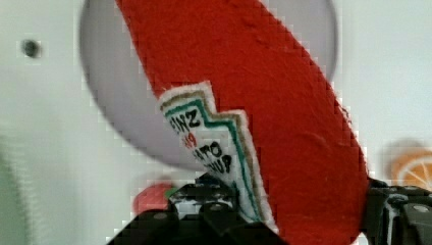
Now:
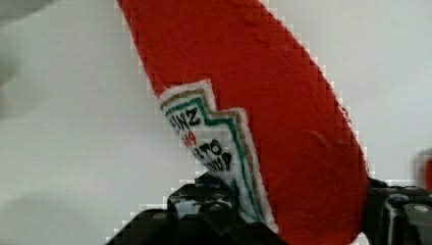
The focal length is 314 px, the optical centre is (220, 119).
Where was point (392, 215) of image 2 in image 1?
on the gripper
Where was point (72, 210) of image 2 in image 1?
out of view
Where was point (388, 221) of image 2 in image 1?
on the gripper
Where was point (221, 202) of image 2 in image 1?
on the gripper
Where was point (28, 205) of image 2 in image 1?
out of view
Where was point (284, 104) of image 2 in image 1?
moved
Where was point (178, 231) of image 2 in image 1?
on the gripper
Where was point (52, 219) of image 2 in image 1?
out of view
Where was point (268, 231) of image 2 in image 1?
on the gripper
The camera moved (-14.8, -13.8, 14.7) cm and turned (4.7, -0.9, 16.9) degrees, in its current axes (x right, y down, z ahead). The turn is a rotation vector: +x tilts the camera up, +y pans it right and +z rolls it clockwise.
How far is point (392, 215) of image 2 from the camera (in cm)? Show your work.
In image 1: it moves with the camera, so can't triangulate
Estimated depth ≈ 11.8 cm
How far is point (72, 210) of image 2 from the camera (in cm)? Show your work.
In image 1: out of view, so can't triangulate
Estimated depth ≈ 20.4 cm
